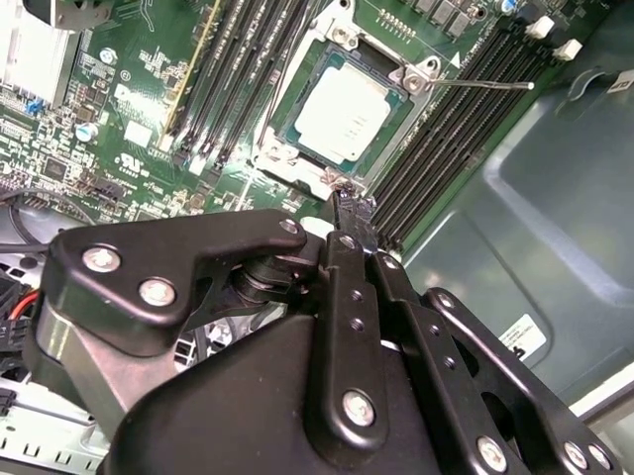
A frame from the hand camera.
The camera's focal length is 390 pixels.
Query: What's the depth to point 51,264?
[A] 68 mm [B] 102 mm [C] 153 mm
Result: A
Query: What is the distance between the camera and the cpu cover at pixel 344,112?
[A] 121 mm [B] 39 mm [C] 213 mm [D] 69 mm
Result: C
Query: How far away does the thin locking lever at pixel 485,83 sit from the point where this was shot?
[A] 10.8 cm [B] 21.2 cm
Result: B
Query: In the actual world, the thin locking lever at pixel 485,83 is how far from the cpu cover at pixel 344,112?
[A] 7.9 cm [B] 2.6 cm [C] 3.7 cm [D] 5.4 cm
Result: A
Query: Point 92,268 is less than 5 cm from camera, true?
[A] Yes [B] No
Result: B
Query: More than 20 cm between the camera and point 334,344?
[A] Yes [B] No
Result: B
